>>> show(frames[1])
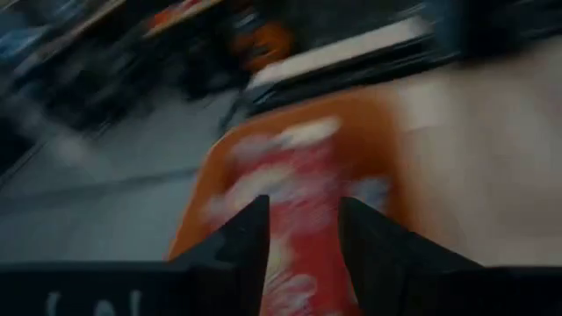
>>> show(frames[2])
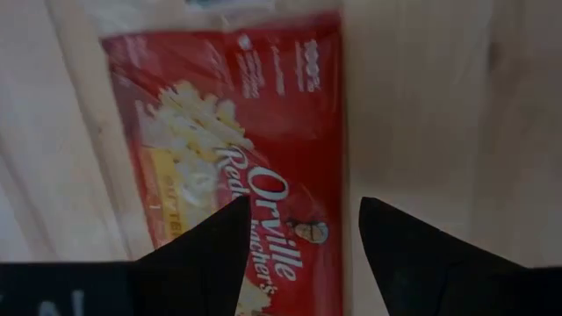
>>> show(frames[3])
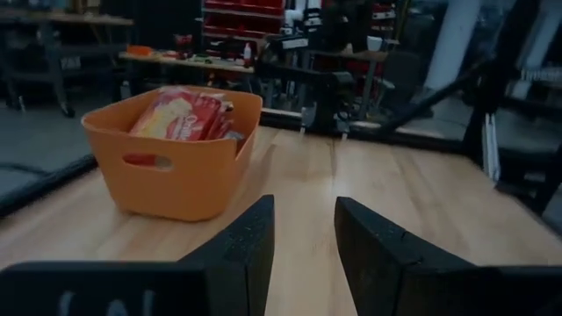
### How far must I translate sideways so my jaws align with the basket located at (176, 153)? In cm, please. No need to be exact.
13 cm to the left.

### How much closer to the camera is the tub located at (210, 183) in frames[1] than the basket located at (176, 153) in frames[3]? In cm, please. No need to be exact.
5 cm.

